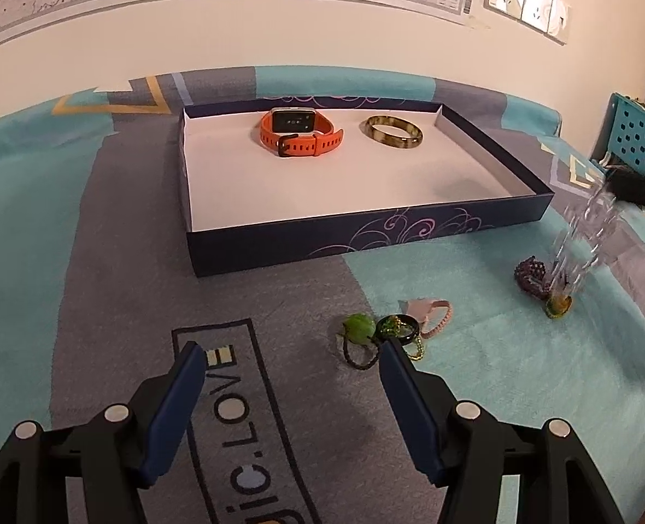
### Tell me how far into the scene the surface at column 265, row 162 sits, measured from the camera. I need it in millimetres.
Approximately 260 mm.

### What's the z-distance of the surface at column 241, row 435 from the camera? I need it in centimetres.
The camera is 12.0 cm from the surface at column 241, row 435.

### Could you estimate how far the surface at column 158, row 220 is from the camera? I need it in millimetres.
Maybe 199 mm.

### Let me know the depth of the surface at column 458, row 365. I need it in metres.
Close to 0.157 m.

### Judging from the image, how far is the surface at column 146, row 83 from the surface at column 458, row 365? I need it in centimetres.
approx 38.2 cm

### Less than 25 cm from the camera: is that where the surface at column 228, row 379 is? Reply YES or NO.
YES

